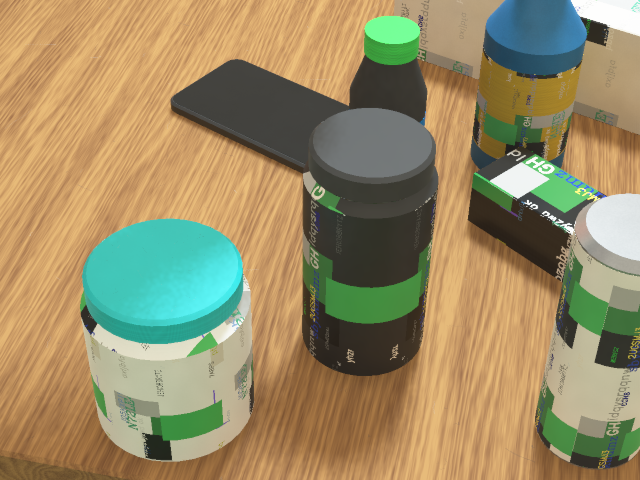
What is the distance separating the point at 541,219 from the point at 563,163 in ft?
0.36

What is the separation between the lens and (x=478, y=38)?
2.601ft

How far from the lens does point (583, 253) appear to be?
0.48m

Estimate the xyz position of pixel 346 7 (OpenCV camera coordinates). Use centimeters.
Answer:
(2.1, -18.2, 89.1)

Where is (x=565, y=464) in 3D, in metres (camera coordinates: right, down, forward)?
(0.119, 0.109, 0.552)

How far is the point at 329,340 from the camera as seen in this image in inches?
22.74

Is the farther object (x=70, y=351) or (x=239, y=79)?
(x=239, y=79)

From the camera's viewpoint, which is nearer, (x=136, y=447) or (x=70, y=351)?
(x=136, y=447)

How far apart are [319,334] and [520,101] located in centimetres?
20.6

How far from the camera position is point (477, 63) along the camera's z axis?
2.641 feet

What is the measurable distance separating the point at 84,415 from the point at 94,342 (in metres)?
0.08

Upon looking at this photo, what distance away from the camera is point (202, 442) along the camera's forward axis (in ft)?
1.77

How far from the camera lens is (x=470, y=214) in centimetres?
68.8

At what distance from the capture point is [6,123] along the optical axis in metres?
0.77

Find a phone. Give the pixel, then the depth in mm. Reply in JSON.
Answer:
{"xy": [257, 110], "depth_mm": 766}

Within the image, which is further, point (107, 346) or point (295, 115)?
point (295, 115)

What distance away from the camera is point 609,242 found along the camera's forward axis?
18.60 inches

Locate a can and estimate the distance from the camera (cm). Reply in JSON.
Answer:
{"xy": [596, 342], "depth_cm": 49.4}

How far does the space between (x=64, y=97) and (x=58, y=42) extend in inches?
2.96
